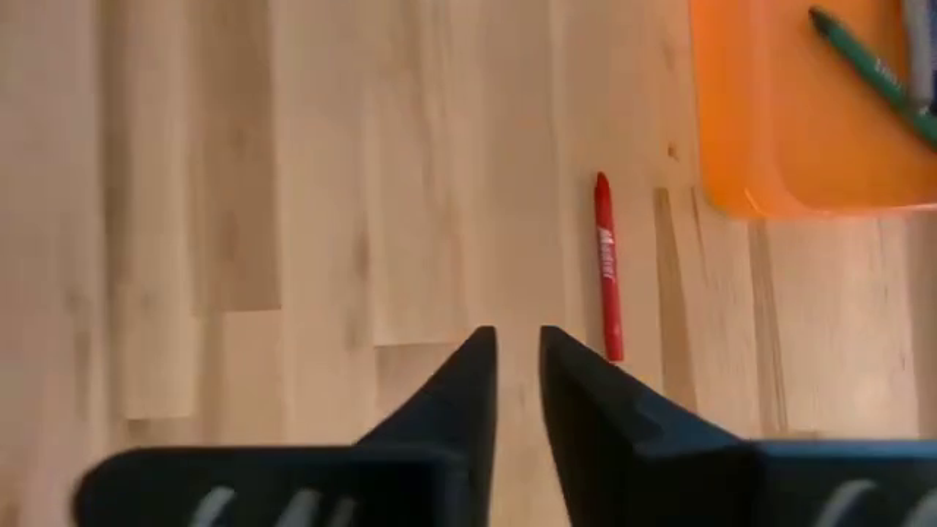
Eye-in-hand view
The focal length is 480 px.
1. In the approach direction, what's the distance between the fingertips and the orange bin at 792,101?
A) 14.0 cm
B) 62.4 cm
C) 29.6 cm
A
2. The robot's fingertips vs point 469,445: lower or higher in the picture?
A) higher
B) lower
A
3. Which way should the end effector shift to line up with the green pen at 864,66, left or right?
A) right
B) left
A
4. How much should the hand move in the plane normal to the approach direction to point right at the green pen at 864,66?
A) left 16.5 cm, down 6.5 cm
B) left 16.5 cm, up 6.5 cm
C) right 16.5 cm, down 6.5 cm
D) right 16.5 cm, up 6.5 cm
D
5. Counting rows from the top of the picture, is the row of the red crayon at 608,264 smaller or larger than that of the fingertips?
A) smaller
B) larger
A
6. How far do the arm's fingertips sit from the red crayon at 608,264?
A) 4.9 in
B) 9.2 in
A
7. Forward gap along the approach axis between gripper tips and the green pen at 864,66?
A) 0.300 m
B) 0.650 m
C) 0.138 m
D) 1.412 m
C
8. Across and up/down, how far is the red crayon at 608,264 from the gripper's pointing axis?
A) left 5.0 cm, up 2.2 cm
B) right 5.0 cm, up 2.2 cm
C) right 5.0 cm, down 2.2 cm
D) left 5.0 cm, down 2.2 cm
C
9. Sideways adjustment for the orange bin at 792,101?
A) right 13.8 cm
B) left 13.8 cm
A
